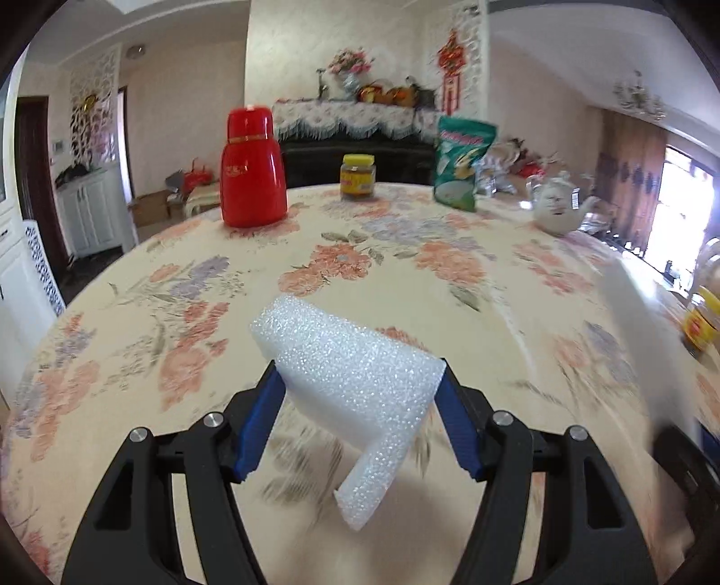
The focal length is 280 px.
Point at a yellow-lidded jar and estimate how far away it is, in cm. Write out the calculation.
Pixel: (358, 177)
Endpoints: (339, 176), (375, 176)
Size in the image = 375 - 339 = 36 px
True size ~ 8.6 cm
Depth = focal length * true size / size in the image = 280 * 8.6 / 36 = 66.9 cm
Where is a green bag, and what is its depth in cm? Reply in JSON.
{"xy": [461, 164], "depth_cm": 59.1}
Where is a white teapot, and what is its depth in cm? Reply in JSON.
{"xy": [558, 207], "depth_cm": 52.3}
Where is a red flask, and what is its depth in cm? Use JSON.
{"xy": [253, 169], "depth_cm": 43.7}
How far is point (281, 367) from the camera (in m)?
0.101
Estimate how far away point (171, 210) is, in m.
2.980
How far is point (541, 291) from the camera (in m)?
0.336
